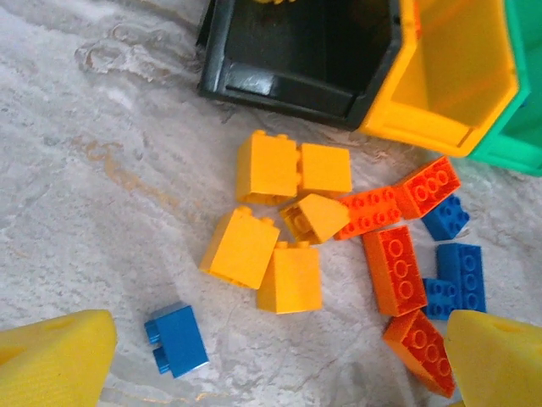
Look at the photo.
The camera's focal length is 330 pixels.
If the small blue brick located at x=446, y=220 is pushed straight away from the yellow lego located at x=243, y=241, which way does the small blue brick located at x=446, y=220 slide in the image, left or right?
right
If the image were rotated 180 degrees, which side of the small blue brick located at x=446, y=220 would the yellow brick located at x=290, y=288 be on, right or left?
right
